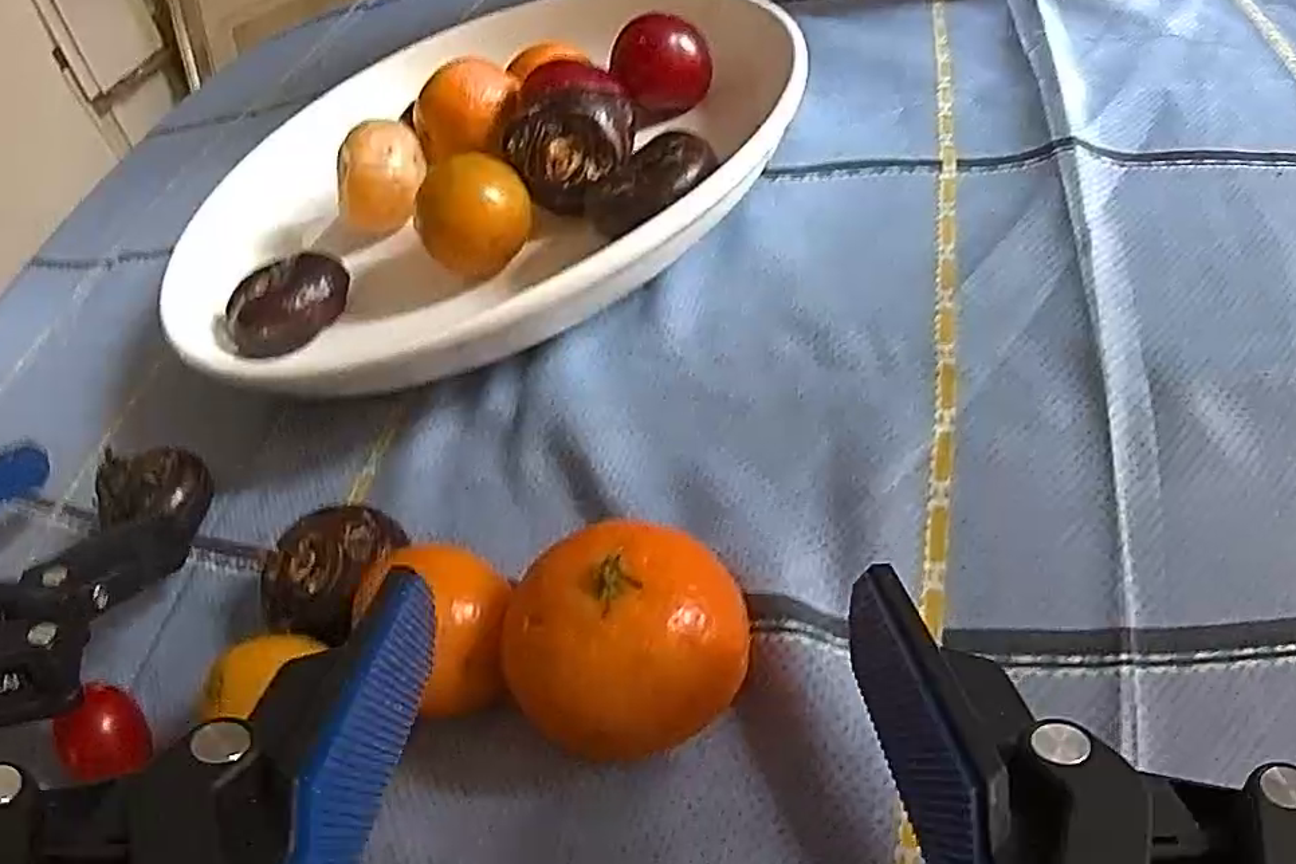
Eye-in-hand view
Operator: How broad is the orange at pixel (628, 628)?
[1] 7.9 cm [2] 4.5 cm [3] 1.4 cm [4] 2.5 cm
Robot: [2] 4.5 cm
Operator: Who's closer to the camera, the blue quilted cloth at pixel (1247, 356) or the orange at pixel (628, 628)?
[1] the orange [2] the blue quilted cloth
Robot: [1] the orange
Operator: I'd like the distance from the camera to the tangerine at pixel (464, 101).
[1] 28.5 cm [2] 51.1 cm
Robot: [1] 28.5 cm
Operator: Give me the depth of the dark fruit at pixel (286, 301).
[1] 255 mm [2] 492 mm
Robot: [1] 255 mm
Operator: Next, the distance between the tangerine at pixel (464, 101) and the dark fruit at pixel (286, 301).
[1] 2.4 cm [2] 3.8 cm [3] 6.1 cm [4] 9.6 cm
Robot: [4] 9.6 cm
